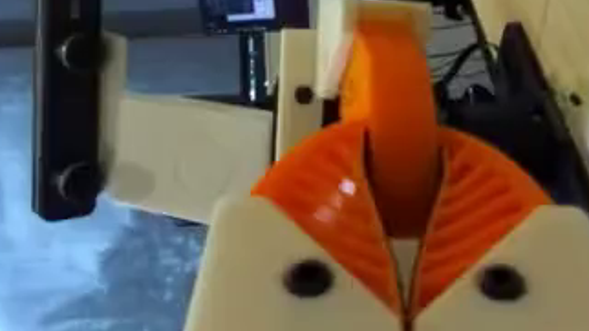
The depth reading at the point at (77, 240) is 2.544 metres.
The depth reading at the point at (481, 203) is 0.155 metres.
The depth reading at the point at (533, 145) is 0.445 metres.
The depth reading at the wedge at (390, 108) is 0.170 metres.
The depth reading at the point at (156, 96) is 0.347 metres.
